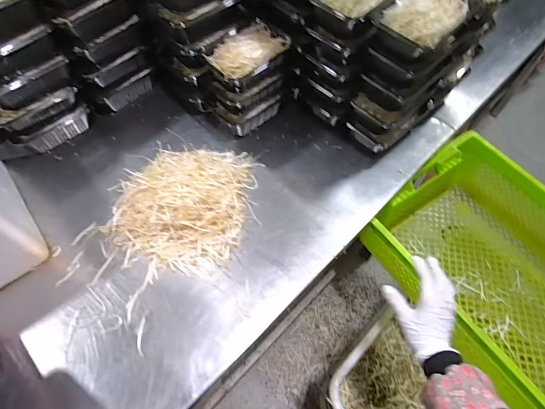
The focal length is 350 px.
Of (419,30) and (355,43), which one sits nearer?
(419,30)

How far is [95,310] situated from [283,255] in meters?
0.35

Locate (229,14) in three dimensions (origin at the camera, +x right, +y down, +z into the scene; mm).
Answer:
(-94, -419, 758)

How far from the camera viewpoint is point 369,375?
964 millimetres

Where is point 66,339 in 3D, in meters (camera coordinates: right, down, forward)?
(-0.352, 0.230, 0.615)

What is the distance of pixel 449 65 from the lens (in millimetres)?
695

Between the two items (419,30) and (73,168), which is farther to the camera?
(73,168)

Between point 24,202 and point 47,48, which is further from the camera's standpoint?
point 24,202

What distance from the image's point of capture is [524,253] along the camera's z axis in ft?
3.03

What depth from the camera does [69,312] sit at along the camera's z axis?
0.63 metres

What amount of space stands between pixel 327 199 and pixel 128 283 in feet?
1.40

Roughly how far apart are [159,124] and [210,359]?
1.820 ft

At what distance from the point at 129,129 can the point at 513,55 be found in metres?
1.10

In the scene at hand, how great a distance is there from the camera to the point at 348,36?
2.051ft

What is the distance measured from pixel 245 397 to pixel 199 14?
1.22 metres

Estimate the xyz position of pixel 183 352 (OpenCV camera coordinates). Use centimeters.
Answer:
(-15.0, 25.0, 60.8)

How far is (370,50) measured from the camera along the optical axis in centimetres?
62.0

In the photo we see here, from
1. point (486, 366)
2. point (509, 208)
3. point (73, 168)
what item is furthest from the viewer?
point (509, 208)

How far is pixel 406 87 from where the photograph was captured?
652 millimetres

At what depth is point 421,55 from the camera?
0.57 meters

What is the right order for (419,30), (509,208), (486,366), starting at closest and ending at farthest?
(419,30), (486,366), (509,208)

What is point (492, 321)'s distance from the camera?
0.85 meters

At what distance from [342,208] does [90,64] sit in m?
0.63
